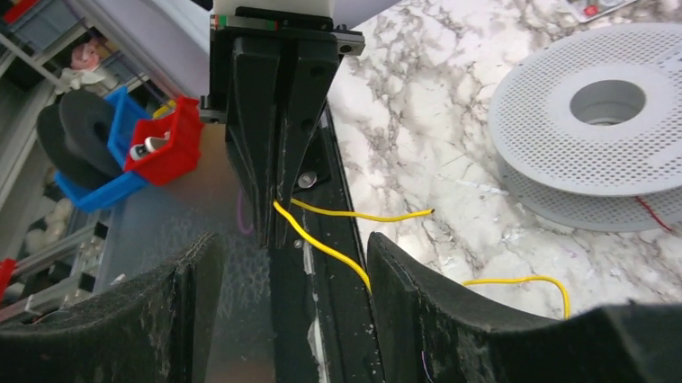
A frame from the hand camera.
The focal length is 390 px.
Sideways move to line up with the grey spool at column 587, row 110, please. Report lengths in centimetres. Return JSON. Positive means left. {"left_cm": -28.2}
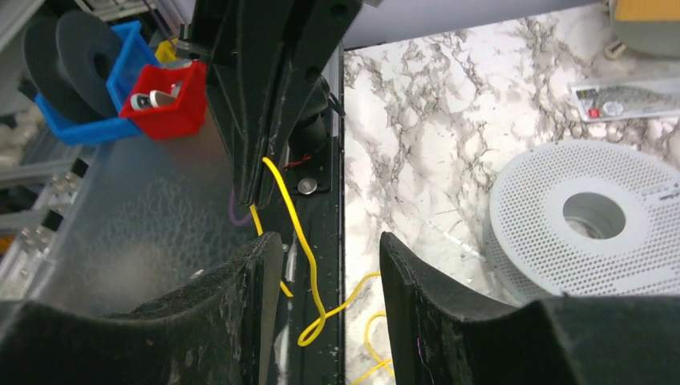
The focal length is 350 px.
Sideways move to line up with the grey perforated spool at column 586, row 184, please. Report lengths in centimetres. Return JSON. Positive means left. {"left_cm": -26.8}
